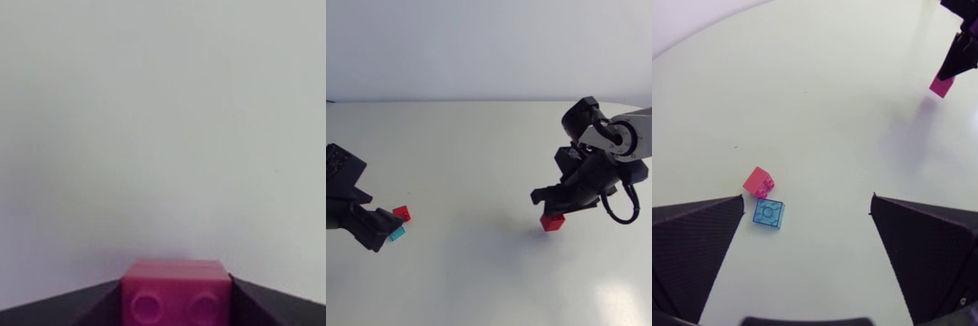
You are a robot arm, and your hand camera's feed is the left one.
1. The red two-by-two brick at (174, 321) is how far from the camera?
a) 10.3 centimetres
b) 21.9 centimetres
a
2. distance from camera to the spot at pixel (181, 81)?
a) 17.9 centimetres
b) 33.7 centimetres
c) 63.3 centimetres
a
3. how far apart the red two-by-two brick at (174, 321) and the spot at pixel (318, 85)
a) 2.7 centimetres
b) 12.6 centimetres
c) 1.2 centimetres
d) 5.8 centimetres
b
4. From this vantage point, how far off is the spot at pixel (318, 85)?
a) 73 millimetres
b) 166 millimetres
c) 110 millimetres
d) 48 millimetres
b
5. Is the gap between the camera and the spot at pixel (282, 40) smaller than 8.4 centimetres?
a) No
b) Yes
a
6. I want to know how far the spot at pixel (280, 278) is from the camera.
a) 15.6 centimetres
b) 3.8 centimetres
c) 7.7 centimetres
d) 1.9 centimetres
a
